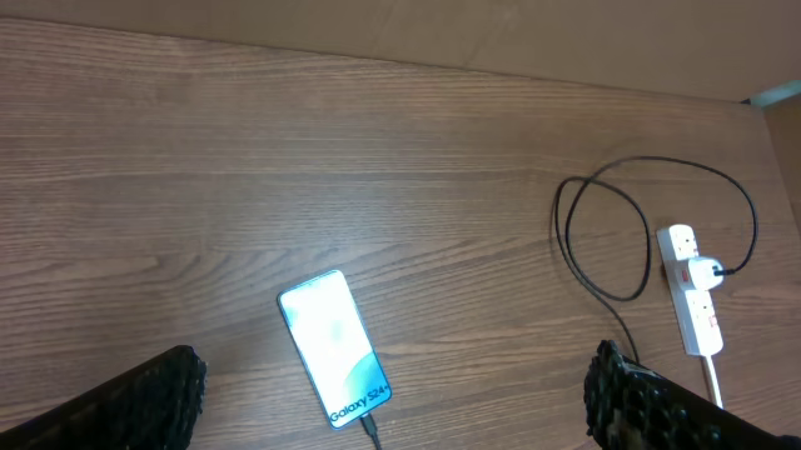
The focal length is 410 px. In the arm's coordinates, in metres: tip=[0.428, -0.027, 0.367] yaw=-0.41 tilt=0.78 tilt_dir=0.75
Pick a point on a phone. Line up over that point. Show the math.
Phone: pixel (318, 305)
Spot straight below the gripper: (270, 336)
Gap right in the image: about 0.047 m
Gap up in the image: about 0.034 m
Image right, in the arm's axes = (cos(yaw), sin(yaw)) = (cos(-0.41), sin(-0.41)) = (0.917, -0.399)
Image up, in the arm's axes = (-sin(yaw), cos(yaw)) = (0.399, 0.917)
Move = gap right * image right + gap up * image up = 0.047 * (0.917, -0.399) + 0.034 * (0.399, 0.917) = (0.057, 0.012) m
Goal = tip + move = (0.428, -0.027) + (0.057, 0.012) = (0.485, -0.015) m
Length of the move = sqrt(0.057^2 + 0.012^2) = 0.058 m
Lined up before moving (within 0.02 m)? 0.058 >= 0.02, so no
